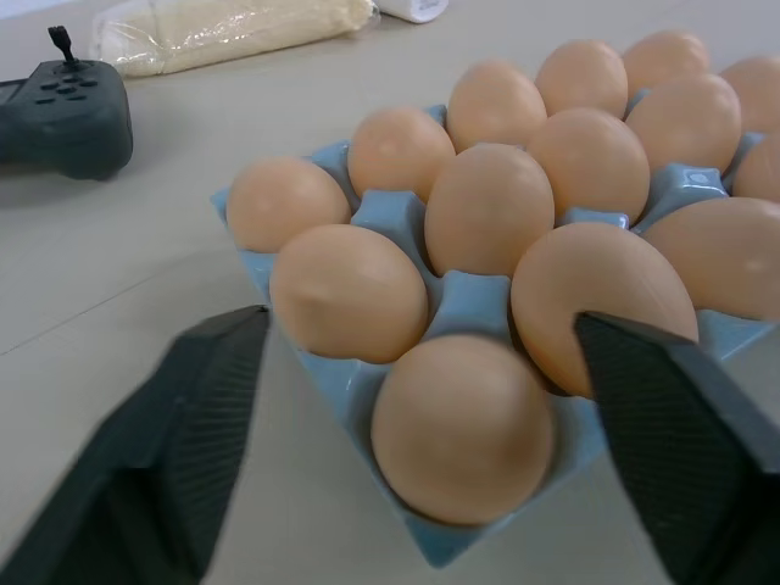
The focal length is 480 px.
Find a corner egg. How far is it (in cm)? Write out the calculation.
Location: (463, 425)
Opposite edges: (407, 354), (518, 506)
Apparent span = sqrt((518 - 407)^2 + (506 - 354)^2) = 188 px
Actual span: about 3.6 cm
Depth = focal length * actual span / apparent span = 480 * 3.6 / 188 = 9.2 cm
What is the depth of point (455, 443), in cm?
8.7
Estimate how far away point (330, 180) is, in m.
0.16
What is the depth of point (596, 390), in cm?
9.1
